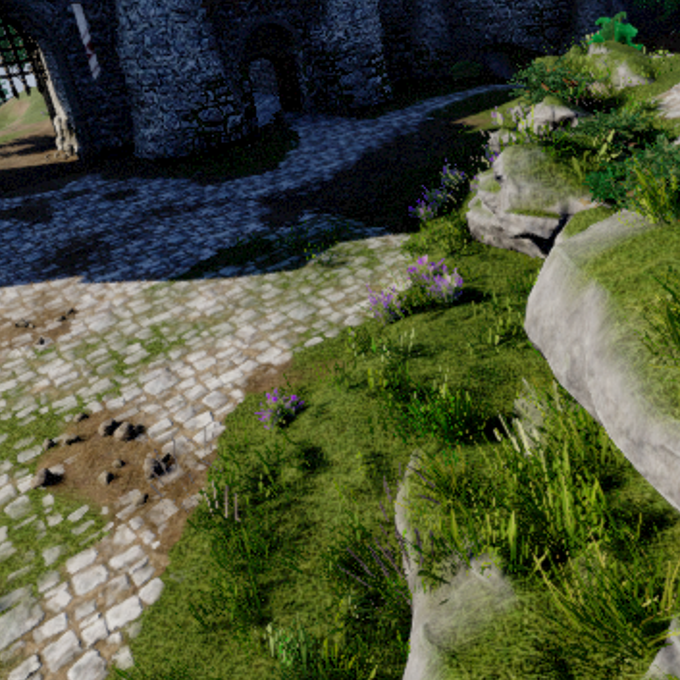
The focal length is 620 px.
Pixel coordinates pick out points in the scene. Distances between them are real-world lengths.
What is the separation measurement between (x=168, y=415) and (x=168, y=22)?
17.6m

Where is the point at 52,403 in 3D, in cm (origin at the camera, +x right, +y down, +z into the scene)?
(-451, 90, 1035)

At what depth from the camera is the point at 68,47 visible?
23435 millimetres

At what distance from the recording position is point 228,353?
10.8 metres

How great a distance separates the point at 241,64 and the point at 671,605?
81.8 ft

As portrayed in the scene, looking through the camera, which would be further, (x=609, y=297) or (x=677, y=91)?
(x=677, y=91)

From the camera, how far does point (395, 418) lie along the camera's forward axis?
26.0 ft

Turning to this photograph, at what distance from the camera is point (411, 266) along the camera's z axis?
11.5 metres

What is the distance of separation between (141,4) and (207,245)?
40.4 feet

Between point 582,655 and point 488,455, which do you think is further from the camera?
point 488,455

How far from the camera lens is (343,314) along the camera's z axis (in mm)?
11278

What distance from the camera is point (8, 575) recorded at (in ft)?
25.3

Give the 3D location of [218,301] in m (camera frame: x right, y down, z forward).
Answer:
(-2.38, -0.85, 12.42)

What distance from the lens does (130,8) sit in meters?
21.4

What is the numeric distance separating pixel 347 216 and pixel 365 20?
1521cm

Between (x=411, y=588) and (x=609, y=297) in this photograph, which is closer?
(x=609, y=297)

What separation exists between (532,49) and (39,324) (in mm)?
27795

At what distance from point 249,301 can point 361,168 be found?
8954 millimetres

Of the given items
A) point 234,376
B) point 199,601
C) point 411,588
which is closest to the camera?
point 411,588

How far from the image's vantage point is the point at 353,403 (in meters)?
8.53

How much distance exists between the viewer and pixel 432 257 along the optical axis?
40.0ft

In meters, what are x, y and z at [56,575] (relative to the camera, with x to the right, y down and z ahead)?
(-3.12, 2.52, 7.60)

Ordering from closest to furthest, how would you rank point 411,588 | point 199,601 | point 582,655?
point 582,655 → point 411,588 → point 199,601
